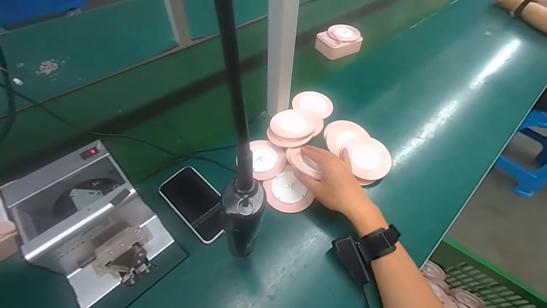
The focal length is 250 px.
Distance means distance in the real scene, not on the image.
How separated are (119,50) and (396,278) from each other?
3.996ft

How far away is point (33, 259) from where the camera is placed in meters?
0.273

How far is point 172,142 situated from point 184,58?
325 millimetres

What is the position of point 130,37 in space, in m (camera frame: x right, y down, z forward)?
(-0.598, -0.490, 1.045)

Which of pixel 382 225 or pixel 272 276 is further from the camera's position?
pixel 272 276

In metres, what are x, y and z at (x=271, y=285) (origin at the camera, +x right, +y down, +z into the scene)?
(-0.004, 0.224, 0.423)

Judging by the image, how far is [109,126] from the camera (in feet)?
1.857

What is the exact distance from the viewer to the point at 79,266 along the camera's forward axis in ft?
1.040

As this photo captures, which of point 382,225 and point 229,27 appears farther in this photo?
point 382,225

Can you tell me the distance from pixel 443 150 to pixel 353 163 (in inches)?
40.52

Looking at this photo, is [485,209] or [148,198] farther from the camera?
[485,209]

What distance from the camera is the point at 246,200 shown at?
0.624 ft

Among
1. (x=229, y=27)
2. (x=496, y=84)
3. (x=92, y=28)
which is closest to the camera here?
(x=229, y=27)

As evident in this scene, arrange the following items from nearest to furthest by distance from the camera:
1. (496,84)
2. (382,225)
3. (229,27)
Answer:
1. (229,27)
2. (382,225)
3. (496,84)

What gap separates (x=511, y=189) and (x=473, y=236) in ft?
0.984

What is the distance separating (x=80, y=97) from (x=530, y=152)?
1.931 meters

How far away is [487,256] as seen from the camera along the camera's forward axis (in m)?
1.149

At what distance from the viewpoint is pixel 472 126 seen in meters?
1.144

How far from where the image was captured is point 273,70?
0.499 m

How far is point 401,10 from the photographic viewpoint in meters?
1.118

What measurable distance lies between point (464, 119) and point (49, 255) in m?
1.506

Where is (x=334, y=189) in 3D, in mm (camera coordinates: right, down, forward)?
(102, 59, 411)

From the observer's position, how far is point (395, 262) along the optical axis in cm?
38.0
